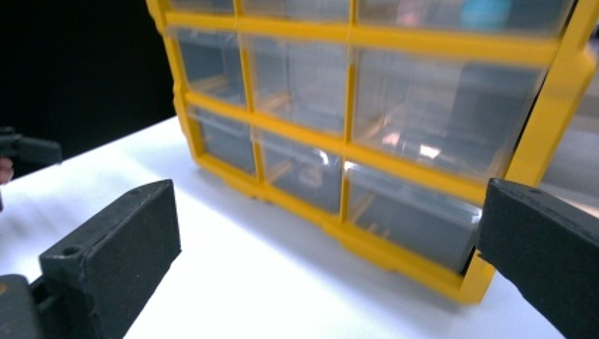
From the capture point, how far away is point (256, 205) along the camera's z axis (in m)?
0.390

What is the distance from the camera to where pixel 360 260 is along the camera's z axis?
309 mm

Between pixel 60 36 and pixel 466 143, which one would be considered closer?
pixel 466 143

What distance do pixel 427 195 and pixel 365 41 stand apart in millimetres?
122

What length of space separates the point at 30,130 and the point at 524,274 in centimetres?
158.5

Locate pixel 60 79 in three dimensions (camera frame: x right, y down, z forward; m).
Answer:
(-0.947, -0.356, 1.209)

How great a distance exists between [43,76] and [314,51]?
4.519ft

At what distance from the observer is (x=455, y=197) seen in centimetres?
22.0

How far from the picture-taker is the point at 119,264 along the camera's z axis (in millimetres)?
67

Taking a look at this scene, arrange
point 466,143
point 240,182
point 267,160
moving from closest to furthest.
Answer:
point 466,143
point 267,160
point 240,182

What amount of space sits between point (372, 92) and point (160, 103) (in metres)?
1.577

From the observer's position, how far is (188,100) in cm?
39.9

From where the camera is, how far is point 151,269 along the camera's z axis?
0.079m

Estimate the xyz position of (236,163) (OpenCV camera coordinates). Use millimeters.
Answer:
(-83, -8, 412)

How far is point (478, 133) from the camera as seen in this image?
19.7cm

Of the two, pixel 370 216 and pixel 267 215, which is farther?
pixel 267 215

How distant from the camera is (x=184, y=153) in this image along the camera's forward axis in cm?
51.1

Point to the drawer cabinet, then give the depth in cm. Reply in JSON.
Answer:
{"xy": [396, 120], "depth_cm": 23.2}
